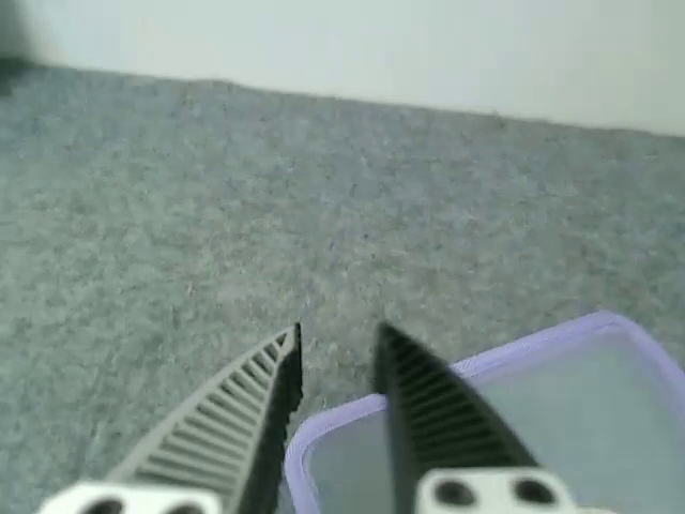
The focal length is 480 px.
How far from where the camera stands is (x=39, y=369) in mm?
249

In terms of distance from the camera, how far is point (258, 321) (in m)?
0.285

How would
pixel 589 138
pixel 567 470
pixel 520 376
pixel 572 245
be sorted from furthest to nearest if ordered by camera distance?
pixel 589 138, pixel 572 245, pixel 520 376, pixel 567 470

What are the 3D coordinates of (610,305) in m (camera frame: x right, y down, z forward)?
(0.183, 0.032, 0.330)

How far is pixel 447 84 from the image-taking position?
46.6cm

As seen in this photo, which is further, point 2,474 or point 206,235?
point 206,235

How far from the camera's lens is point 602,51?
0.443 meters

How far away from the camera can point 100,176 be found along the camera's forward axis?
35.7 cm

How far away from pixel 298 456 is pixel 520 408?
125mm

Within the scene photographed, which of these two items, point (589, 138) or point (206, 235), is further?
point (589, 138)

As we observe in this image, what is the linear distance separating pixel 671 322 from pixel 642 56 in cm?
26.4

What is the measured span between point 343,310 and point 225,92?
0.880 ft

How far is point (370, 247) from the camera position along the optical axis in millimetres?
340

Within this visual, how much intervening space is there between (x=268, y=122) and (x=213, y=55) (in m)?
0.087

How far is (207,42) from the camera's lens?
441mm

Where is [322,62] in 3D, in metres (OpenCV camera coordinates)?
(-0.017, -0.183, 0.453)

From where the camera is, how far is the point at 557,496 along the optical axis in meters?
0.072

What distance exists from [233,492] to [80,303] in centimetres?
24.2

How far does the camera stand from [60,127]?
1.286 feet

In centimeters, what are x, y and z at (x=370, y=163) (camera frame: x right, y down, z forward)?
(2.6, -8.0, 40.8)

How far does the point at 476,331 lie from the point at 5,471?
0.835ft

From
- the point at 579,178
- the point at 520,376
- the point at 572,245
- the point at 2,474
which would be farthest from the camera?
the point at 579,178

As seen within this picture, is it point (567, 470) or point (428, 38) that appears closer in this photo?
point (567, 470)
